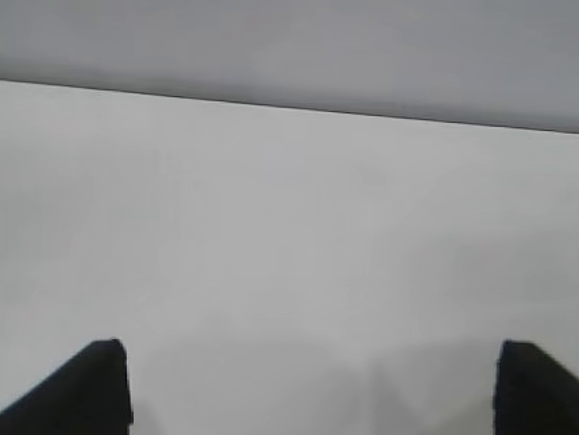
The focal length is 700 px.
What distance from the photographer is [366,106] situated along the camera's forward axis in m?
0.42

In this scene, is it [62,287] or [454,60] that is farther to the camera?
[454,60]

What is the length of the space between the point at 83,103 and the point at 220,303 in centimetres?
11.0

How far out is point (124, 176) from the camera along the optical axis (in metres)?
0.31

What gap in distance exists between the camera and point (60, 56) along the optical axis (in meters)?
0.34

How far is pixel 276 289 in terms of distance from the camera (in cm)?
32.5

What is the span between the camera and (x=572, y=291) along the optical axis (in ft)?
1.35

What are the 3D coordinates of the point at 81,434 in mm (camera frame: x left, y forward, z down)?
(30, 100, 31)

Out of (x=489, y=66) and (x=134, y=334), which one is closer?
(x=134, y=334)

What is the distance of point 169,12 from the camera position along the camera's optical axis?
32.4cm

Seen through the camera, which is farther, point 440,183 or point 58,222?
point 440,183

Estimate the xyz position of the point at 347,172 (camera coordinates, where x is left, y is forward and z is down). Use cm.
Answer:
(-3.2, 38.4, -2.5)

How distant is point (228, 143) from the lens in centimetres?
35.2

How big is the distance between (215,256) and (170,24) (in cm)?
11.1

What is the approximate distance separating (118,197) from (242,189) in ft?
0.21

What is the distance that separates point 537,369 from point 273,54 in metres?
0.28

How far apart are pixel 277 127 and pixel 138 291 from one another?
0.13 meters

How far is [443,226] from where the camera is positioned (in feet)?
1.32

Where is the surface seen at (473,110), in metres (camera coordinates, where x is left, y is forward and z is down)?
(-0.116, 0.438, -0.068)

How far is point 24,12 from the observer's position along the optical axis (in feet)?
1.02

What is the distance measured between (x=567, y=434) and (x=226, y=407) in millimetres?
209
